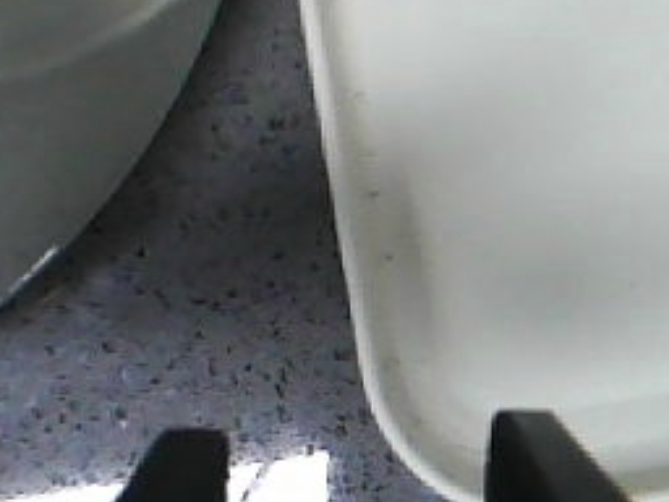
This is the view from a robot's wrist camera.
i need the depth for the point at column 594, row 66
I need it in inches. 9.9 in
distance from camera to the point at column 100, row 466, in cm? 26.0 cm
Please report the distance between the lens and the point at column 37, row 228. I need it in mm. 202 mm
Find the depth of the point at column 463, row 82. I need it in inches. 9.9 in
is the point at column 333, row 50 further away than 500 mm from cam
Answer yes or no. No
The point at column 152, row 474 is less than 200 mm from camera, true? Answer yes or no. Yes
